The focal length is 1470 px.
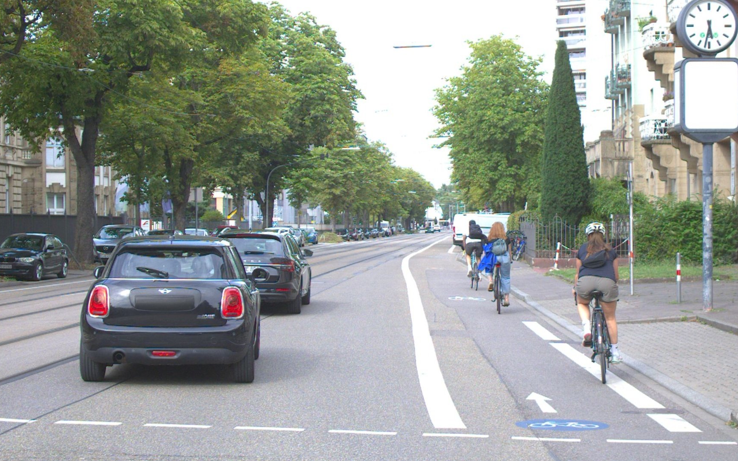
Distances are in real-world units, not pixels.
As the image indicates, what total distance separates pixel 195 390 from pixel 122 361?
79cm

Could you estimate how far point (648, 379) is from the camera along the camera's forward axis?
15.6 metres

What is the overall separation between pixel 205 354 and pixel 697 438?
15.3 ft

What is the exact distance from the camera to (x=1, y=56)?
4525cm

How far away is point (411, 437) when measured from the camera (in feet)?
35.9

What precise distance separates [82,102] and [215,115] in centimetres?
1896

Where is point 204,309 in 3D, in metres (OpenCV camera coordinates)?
(-1.48, 0.71, 13.24)

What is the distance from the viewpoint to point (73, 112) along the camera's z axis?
52.0 m

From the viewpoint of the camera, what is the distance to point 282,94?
222 ft

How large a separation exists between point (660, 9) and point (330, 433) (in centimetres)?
5815

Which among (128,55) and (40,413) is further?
(128,55)

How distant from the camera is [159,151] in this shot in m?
62.2

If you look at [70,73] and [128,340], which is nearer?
[128,340]

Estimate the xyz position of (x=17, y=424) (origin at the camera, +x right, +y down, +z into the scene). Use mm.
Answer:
(-2687, 1475, 11230)

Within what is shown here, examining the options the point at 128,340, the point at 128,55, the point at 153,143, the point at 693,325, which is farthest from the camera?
the point at 153,143

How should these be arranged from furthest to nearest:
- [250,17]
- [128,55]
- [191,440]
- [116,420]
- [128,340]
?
[250,17] → [128,55] → [128,340] → [116,420] → [191,440]

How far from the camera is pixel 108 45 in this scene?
148ft

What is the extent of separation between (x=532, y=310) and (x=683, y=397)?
14.2 meters

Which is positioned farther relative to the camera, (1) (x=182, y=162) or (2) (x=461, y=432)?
(1) (x=182, y=162)

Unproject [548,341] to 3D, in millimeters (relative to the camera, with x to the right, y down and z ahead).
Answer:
(2549, 1569, 20812)

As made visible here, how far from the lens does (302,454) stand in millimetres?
9944

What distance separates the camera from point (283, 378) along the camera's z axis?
14.8m

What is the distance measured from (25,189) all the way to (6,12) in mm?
38790
